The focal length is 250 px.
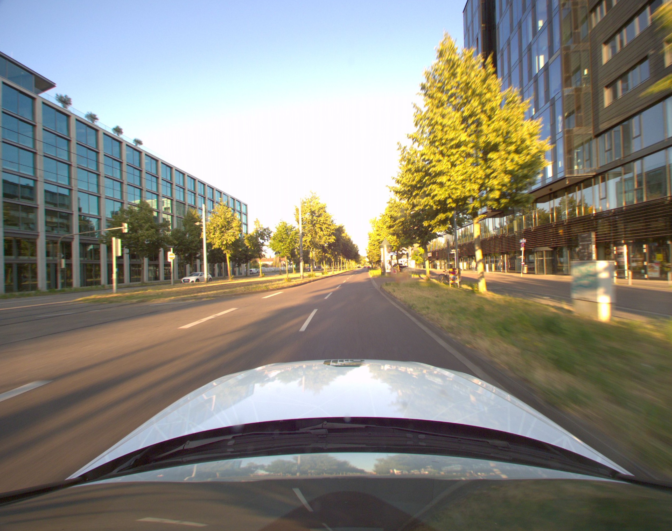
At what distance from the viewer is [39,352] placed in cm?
464

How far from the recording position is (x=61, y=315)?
27.6 feet

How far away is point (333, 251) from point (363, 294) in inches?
1474

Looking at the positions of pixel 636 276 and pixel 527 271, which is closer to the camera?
pixel 636 276

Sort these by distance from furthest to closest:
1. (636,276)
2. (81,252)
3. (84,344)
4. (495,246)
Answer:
(81,252), (495,246), (636,276), (84,344)

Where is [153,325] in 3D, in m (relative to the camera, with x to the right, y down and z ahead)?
(-5.01, 1.63, 6.71)

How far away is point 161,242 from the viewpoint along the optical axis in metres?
35.7

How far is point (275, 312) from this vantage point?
8.41m

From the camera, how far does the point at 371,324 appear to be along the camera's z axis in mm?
6550

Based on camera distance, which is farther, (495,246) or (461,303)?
(495,246)

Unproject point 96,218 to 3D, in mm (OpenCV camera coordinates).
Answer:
(-37896, -6907, 39032)

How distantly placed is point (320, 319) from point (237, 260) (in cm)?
6234

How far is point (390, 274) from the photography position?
35.5 metres

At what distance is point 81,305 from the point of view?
1089 cm

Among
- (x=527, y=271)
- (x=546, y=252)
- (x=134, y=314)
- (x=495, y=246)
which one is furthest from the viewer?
(x=495, y=246)

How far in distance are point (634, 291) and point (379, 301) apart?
12.2 meters

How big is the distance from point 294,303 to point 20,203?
140ft

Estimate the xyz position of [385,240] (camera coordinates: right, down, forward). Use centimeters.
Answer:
(650, -340, 3622)

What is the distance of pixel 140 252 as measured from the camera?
33.6 metres

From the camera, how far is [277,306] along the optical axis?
383 inches

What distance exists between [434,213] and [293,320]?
8.68 meters

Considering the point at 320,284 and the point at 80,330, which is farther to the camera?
the point at 320,284

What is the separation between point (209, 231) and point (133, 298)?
19.9 metres
